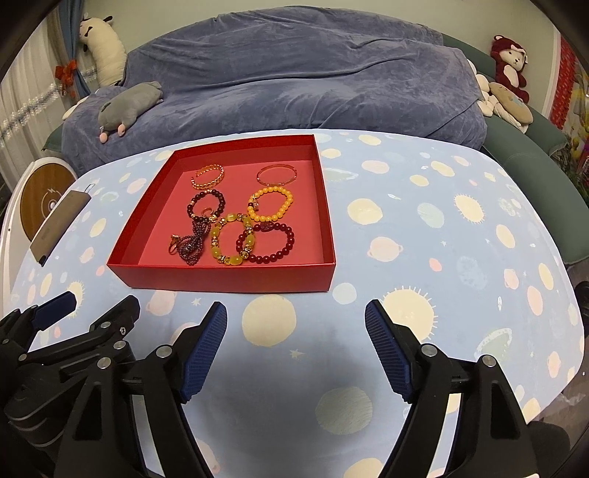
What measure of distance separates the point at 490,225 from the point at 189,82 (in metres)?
1.490

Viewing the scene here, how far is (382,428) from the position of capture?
139 mm

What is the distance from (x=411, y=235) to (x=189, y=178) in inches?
14.04

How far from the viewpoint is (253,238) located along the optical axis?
0.814 feet

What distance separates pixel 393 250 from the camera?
249 millimetres

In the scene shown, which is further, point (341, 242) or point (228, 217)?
point (228, 217)

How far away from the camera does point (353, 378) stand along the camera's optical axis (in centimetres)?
17.1

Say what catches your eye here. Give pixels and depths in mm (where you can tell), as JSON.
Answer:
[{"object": "yellow bead bracelet", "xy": [231, 241]}, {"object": "red tray", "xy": [228, 280], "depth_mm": 201}, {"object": "dark red bead bracelet", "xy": [270, 242]}, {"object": "blue-grey cover", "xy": [294, 73], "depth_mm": 927}]

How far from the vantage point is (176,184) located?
34.3 centimetres

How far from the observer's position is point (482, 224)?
270mm

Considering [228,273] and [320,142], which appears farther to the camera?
[320,142]

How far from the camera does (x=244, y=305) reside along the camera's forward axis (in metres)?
0.218

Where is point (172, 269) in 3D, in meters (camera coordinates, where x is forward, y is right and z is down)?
(0.187, -0.113, 0.020)

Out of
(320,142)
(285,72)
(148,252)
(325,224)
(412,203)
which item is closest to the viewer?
(325,224)

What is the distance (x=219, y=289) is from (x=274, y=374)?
0.098 metres

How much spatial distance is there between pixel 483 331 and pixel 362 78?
3.947 feet

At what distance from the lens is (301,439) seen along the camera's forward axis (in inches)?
5.46

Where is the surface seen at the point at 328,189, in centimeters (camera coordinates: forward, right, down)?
(31.6, 4.7, -8.3)
